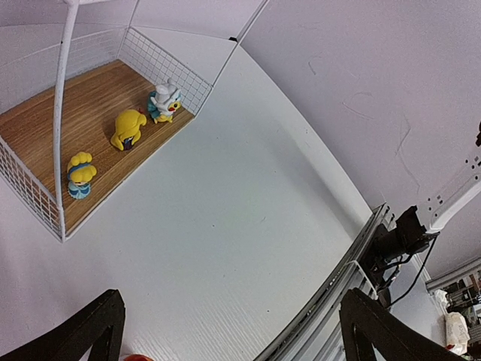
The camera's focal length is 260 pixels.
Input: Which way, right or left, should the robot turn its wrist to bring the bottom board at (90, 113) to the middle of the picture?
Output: Left.
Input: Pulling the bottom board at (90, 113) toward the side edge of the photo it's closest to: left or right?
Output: Left.
